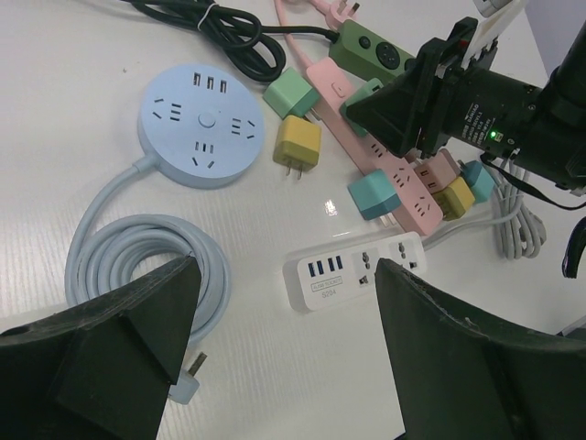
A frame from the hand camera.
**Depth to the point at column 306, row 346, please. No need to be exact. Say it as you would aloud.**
Thirty-four centimetres

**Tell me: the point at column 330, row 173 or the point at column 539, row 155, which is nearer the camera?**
The point at column 539, row 155

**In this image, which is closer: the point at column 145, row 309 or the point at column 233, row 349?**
The point at column 145, row 309

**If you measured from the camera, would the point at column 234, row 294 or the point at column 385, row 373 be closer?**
The point at column 234, row 294

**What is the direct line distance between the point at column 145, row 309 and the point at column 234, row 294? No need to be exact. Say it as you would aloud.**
Twenty-three centimetres

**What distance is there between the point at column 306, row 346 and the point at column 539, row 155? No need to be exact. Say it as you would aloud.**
Twenty-five centimetres

